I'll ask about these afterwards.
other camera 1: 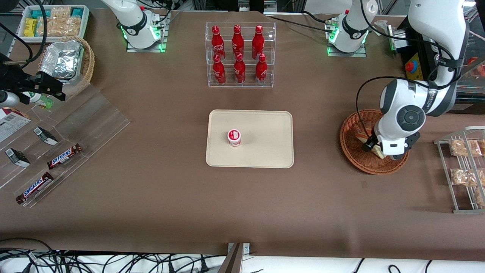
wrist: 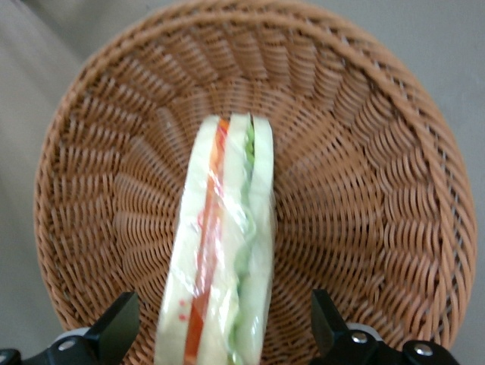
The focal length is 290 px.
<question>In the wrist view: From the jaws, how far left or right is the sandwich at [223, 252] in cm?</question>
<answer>About 0.2 cm to the right.</answer>
